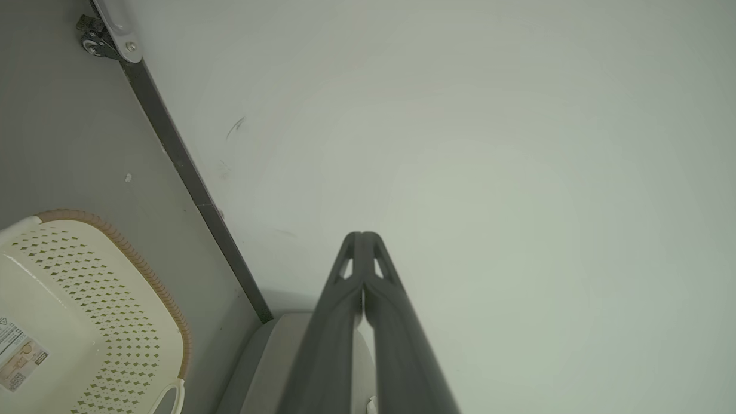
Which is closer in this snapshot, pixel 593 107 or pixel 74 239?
pixel 74 239

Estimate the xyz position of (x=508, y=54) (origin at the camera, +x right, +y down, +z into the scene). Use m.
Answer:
(0.223, -0.242, 0.454)

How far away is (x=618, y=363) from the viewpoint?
82.1cm

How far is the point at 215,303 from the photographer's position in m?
0.70

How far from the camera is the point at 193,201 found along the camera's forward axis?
2.166ft

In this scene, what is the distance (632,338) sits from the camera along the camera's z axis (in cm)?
77.3

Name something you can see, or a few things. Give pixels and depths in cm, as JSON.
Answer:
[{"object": "basket", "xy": [104, 327], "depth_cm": 41.7}]

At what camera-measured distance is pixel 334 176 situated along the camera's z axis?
601 millimetres

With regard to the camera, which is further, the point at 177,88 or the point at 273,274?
the point at 273,274

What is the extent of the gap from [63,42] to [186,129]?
0.22 metres

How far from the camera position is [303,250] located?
0.72 m

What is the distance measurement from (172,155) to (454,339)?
84.5cm

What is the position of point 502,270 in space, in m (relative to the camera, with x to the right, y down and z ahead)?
(0.315, 0.149, 0.691)

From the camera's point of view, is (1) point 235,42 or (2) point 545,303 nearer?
(1) point 235,42

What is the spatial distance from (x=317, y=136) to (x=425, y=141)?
0.20m

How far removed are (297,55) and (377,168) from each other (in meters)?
0.24

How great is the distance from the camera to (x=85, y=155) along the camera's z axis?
440mm

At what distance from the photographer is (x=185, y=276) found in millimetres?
625
